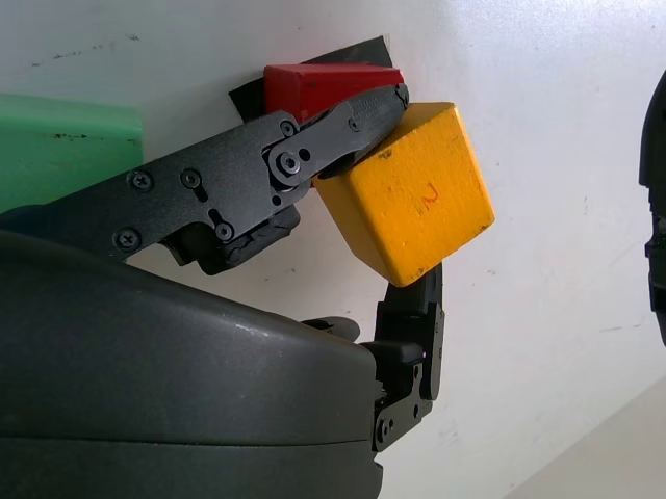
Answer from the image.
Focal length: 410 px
Question: Is point (x=566, y=362) less than 0.3 m away from where the picture was taken?
Answer: No.

Question: Is point (x=497, y=133) less than 0.1 m away from where the picture was taken?
Answer: No.

Question: Is the red block at (x=331, y=85) less than 0.4 m away from where the picture was taken?
Answer: Yes.

Question: Is point (x=176, y=64) less than 0.3 m away from where the picture was taken?
Answer: Yes.

Question: Is point (x=310, y=106) less than 0.087 m away from where the picture was taken?
Answer: No.

Question: Is point (x=186, y=213) less than 0.06 m away from where the picture was taken?
Answer: No.

Question: Estimate the distance from the camera to point (x=241, y=212). Give it in meters. Just the number.
Answer: 0.087

Question: i need the depth for point (x=521, y=347)
Give it in meters. Just the number.
Answer: 0.426

